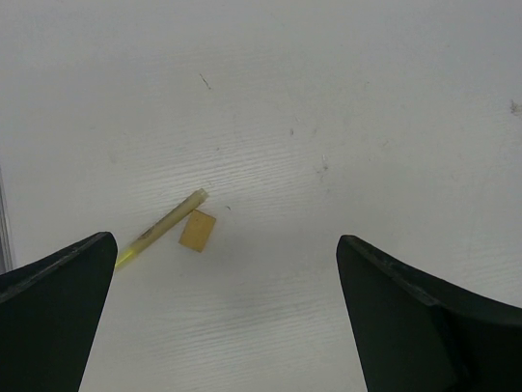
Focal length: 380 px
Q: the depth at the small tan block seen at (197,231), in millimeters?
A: approximately 328 mm
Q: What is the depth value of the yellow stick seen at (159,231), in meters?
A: approximately 0.330 m
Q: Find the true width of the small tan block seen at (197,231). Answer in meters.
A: approximately 0.022 m
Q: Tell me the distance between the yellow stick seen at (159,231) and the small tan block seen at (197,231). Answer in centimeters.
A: approximately 3.3 cm
